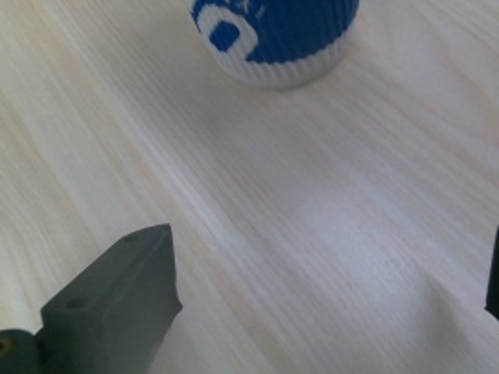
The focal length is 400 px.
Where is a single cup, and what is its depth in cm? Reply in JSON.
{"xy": [275, 35], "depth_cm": 12.8}
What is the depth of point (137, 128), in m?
0.148
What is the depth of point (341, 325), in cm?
12.0
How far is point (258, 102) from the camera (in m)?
0.150
